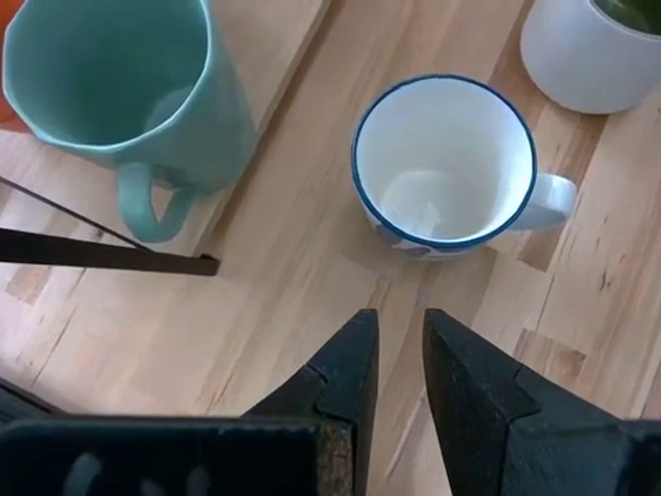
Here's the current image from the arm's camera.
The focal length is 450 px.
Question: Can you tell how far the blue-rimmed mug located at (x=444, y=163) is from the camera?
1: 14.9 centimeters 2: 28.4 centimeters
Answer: 2

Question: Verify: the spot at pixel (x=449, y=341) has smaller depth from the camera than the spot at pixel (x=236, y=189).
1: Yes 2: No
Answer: 1

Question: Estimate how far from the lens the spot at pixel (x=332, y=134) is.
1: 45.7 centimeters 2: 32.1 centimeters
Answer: 2

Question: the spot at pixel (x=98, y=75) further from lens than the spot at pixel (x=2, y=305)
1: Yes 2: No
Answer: 2

